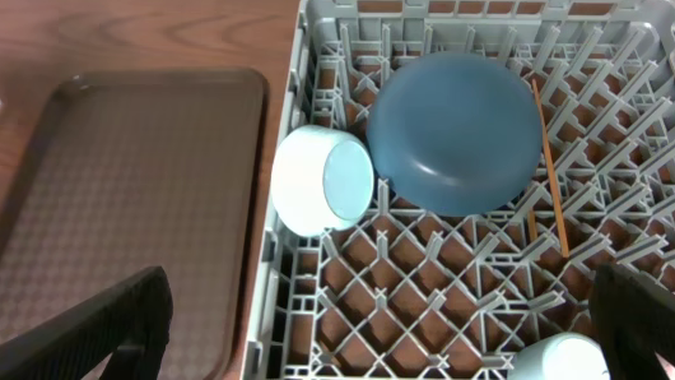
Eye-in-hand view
(1) Suppose the dark blue bowl at column 454, row 124 gets bumped leftward in the photo. Does that move it toward the centre?
[1] yes
[2] no
Solution: [1] yes
(2) If arms enter from the left and right edges of the photo and the nearer arm always does the grasp, should the right arm take the dark blue bowl at column 454, row 124?
[1] yes
[2] no
Solution: [1] yes
